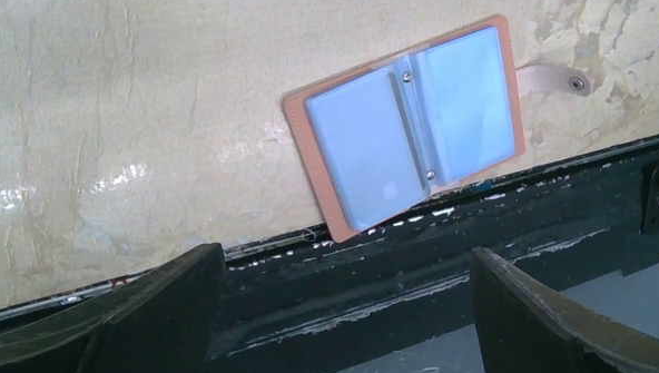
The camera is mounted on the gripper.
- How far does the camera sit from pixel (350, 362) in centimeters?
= 36.3
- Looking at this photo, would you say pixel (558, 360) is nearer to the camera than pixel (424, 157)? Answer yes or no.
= Yes.
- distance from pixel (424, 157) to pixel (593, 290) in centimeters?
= 24.4
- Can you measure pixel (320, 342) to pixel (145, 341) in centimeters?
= 26.3
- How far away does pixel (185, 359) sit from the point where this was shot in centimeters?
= 12.1
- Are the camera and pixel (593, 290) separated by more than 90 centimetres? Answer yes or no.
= No.
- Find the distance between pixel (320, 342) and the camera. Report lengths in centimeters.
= 34.7
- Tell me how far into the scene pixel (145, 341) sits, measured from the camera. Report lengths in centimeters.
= 9.9
